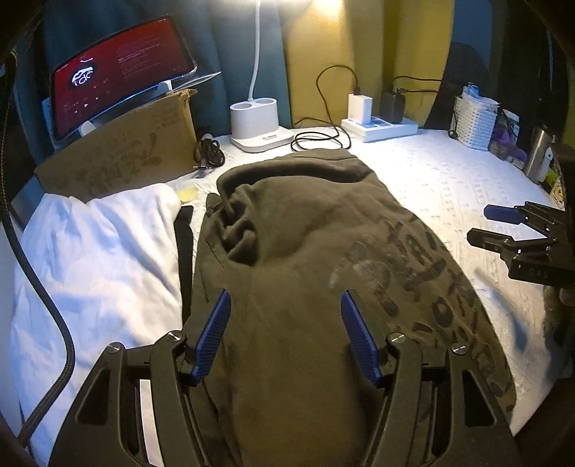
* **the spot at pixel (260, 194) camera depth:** 20.7 centimeters
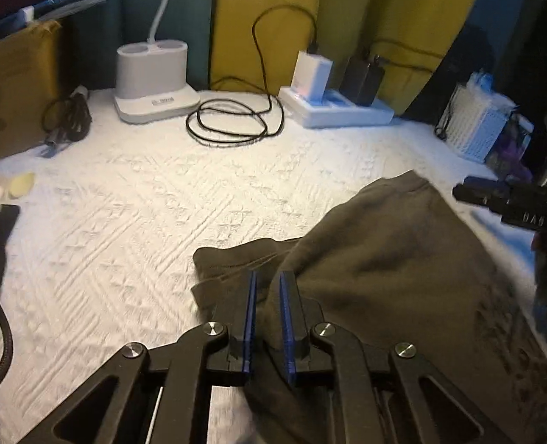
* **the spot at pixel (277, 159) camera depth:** 25.1 centimeters
